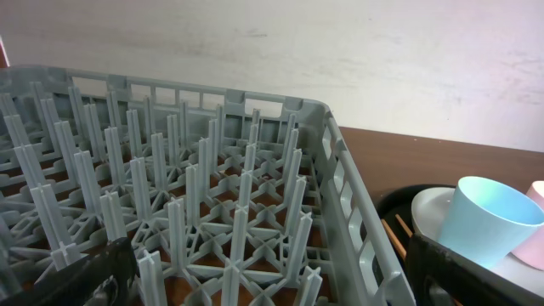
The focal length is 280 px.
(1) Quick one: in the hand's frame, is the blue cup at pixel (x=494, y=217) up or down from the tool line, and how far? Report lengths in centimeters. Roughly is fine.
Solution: 10 centimeters down
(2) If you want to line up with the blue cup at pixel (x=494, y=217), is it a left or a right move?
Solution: right
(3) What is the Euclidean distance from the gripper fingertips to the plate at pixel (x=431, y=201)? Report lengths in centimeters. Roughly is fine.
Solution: 38 centimeters
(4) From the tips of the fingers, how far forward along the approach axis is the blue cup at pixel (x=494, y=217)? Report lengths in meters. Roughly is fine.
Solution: 0.14 meters
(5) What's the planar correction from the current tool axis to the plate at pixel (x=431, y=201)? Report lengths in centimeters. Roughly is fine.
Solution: 23 centimeters right, 17 centimeters down
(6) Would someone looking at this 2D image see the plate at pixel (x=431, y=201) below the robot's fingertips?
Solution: no
